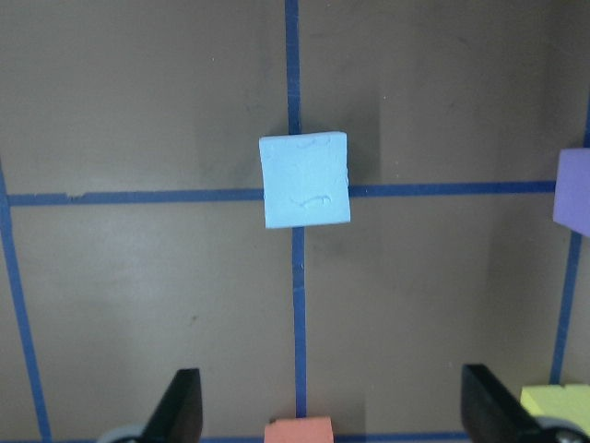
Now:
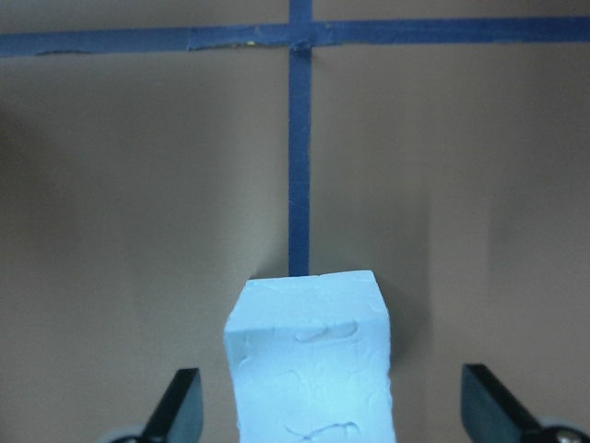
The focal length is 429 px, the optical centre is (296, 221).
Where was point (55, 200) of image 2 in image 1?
out of view
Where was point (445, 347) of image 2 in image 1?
[71, 79]
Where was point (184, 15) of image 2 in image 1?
out of view
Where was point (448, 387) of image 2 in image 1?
[79, 108]
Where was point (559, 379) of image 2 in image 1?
[145, 98]
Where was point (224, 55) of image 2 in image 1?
out of view
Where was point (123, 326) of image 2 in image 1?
out of view
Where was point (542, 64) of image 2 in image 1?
out of view
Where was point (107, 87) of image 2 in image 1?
out of view
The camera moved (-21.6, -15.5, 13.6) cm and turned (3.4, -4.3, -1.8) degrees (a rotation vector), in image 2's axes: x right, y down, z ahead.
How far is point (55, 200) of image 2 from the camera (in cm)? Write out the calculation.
Same point in image 1: out of view, so can't triangulate
Depth by eye ≈ 20.9 cm
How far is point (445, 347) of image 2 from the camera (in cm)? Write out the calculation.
Same point in image 1: (71, 79)
Lens distortion: small
With the camera's turn undone = (71, 79) rotated by (-3.4, 4.3, 1.8) degrees = (118, 105)
Disparity in x = 118 - 445 = -327 px
Pixels from centre = 118 - 296 = -178 px
Depth = (focal length * move right - pixels from centre * move ahead) / disparity = (429 * (-21.6) - (-178) * 13.6) / (-327) = (-9266.4 - (-2420.8)) / (-327) = -6845.6 / (-327) = 20.9 cm
